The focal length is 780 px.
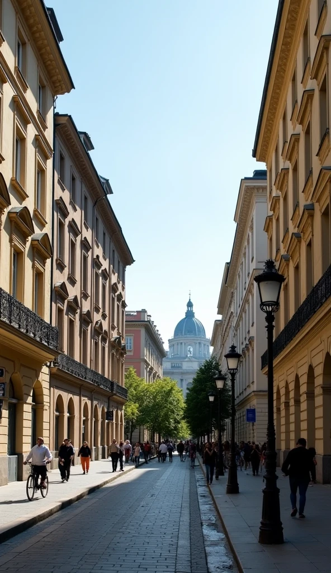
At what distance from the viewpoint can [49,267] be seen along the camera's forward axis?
30.8 m

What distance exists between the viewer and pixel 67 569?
9969mm

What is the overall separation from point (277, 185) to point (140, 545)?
80.3 ft

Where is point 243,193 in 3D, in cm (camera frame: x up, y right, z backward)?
(598, 504, -5050)

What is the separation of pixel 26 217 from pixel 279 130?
46.6ft

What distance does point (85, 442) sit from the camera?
3152 centimetres

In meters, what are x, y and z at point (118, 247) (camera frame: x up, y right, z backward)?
(2.92, -3.55, -58.69)

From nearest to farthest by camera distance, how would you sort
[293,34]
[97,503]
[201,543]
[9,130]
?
[201,543], [97,503], [9,130], [293,34]

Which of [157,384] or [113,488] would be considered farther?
[157,384]

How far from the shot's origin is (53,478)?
28453 millimetres

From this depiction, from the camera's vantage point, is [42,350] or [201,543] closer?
[201,543]

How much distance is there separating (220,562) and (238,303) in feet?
186

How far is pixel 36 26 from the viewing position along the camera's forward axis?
2714 centimetres

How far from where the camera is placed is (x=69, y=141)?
37062mm

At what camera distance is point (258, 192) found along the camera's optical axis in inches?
1971

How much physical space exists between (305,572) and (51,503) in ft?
32.2

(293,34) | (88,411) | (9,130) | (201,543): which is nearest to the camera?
(201,543)

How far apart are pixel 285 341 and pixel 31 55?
46.8ft

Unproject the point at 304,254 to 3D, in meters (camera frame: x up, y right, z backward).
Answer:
(1.11, 4.79, -26.94)

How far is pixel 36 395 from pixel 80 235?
1295 cm

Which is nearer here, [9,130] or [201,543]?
[201,543]

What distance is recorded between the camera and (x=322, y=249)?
23250 millimetres

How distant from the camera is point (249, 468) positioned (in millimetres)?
43688
